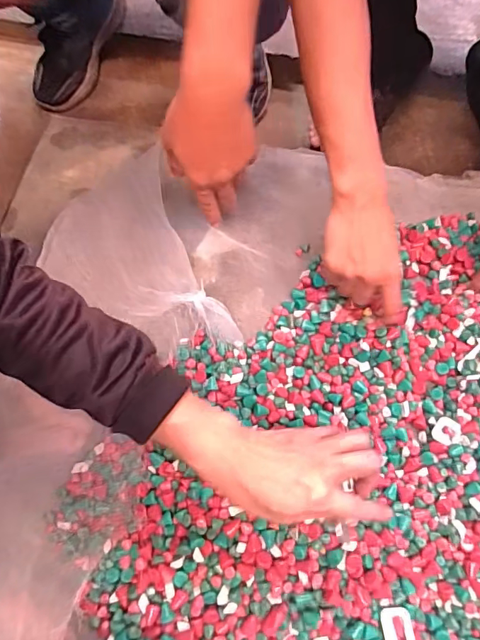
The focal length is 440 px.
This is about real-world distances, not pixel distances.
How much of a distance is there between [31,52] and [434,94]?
78.2 centimetres

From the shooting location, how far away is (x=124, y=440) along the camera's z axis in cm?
47.2

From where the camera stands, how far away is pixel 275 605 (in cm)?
39.9

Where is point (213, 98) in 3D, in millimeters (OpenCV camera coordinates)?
(-20, -187, 395)

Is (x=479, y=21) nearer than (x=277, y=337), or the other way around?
(x=277, y=337)

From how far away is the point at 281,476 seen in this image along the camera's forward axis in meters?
0.323

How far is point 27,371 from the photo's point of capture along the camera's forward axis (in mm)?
330

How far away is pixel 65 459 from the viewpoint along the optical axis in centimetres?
47.1

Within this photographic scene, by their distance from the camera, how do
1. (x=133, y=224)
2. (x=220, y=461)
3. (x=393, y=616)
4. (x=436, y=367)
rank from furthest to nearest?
(x=133, y=224) > (x=436, y=367) > (x=393, y=616) > (x=220, y=461)

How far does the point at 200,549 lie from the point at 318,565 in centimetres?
11.3

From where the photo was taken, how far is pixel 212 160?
43.8cm

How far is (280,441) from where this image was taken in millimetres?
345

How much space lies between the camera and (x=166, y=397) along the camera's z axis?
0.326 metres

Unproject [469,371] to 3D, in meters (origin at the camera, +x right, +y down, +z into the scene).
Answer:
(0.256, 0.059, 0.469)

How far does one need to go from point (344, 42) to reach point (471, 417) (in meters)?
0.393

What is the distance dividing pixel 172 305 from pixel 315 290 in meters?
0.170

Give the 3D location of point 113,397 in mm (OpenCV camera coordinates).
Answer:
(-87, 56, 317)

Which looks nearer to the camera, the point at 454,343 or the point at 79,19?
the point at 454,343

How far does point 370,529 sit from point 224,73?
43.4 cm

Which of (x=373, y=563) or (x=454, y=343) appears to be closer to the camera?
(x=373, y=563)

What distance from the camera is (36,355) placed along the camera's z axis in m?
0.310

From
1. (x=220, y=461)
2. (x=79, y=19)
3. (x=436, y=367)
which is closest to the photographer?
(x=220, y=461)

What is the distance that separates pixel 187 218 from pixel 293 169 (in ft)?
0.507
